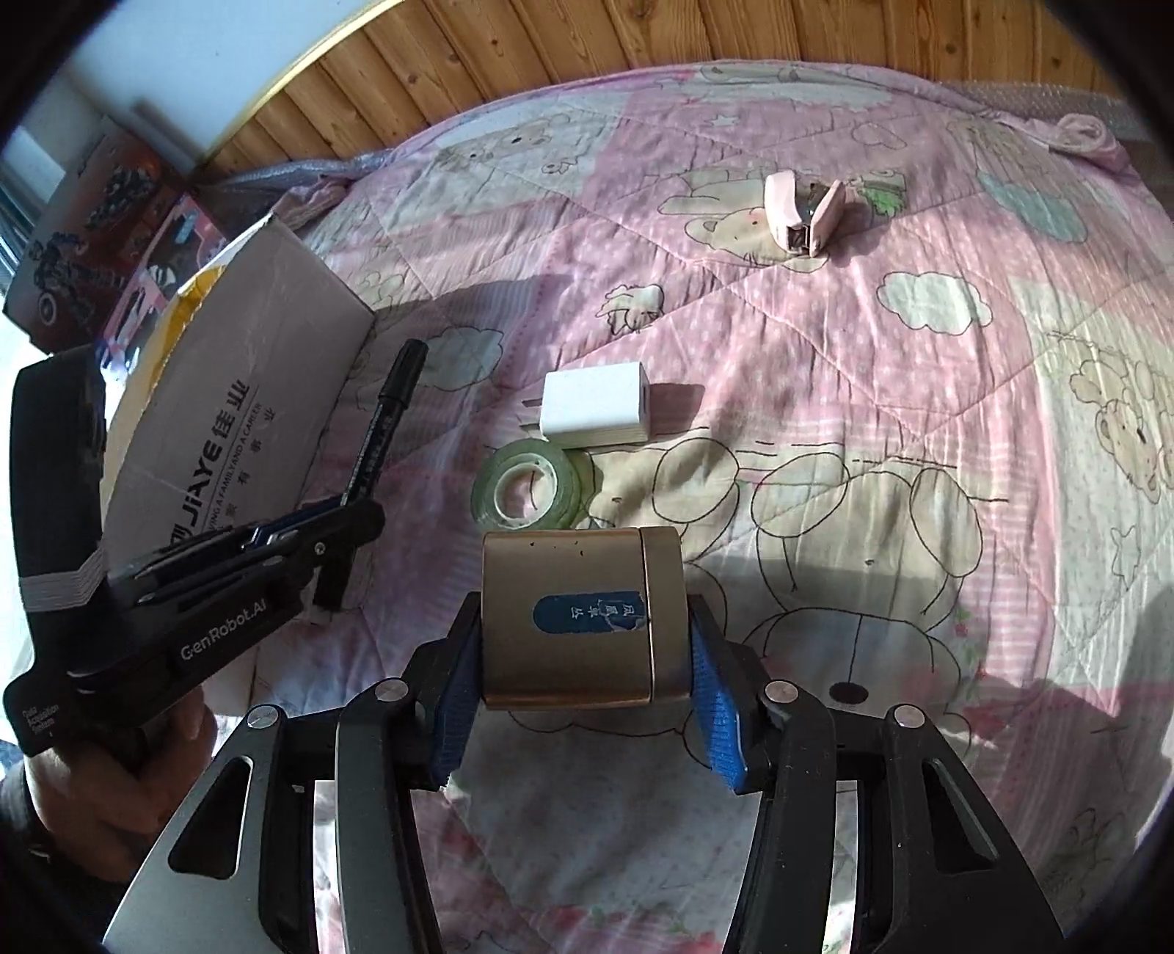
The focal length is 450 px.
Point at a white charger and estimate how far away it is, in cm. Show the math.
Position in the image: (596, 405)
Endpoints: (541, 410), (647, 401)
Size in pixels = √((647 − 541)² + (410 − 401)²) = 106 px
Real size ≈ 4.5 cm
Distance = focal length × real size ÷ size in pixels = 450 × 4.5 ÷ 106 = 19.1 cm
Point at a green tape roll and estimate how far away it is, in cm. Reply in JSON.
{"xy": [527, 455], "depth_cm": 19.7}
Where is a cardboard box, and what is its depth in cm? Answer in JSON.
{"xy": [221, 415], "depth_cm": 19.7}
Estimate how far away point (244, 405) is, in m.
0.211
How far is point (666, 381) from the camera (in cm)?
19.5
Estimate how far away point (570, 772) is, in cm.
14.6
